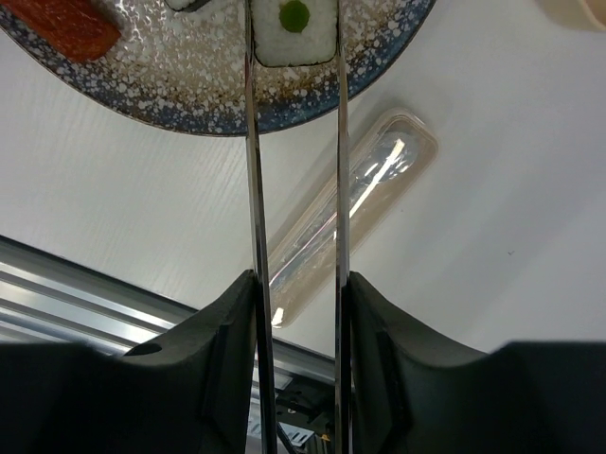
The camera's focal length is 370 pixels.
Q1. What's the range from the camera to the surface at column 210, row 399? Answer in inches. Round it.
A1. Roughly 3 in.

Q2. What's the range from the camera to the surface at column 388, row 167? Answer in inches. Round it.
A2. Roughly 10 in.

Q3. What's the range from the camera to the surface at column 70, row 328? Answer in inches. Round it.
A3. Roughly 13 in.

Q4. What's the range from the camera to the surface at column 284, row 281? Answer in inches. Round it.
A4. Roughly 12 in.

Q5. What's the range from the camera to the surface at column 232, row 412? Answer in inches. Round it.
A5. Roughly 3 in.

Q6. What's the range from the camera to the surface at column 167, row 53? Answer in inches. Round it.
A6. Roughly 9 in.

